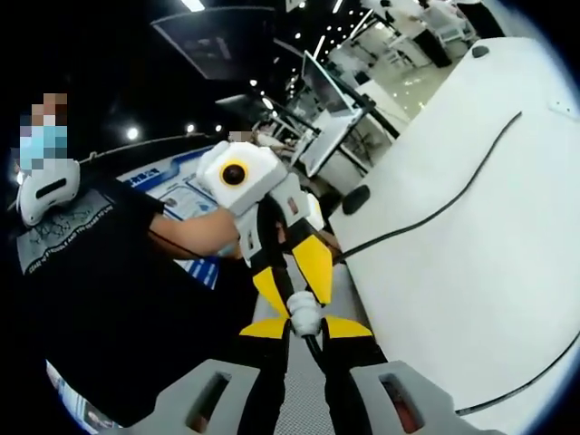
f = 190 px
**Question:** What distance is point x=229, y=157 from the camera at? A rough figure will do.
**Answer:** 0.15 metres

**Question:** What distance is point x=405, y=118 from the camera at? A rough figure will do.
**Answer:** 1.63 metres

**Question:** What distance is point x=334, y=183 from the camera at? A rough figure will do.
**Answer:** 1.85 metres

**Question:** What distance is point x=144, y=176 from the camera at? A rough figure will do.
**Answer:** 1.73 metres

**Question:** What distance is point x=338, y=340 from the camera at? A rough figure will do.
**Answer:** 0.08 metres

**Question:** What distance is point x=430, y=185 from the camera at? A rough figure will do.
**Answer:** 0.31 metres

